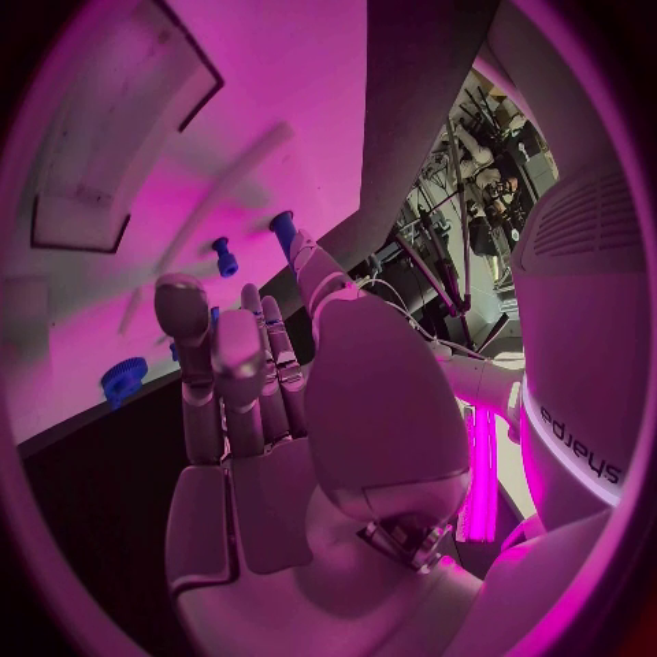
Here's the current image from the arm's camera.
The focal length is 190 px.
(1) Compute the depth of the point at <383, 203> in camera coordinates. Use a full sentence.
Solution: The range from the camera to the point at <383, 203> is 265 millimeters.
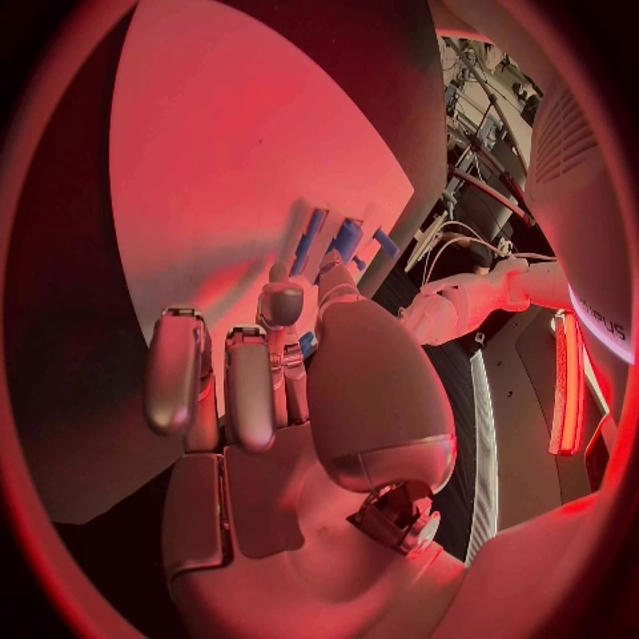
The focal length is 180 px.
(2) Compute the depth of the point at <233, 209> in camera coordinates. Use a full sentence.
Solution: The range from the camera to the point at <233, 209> is 83 millimeters.
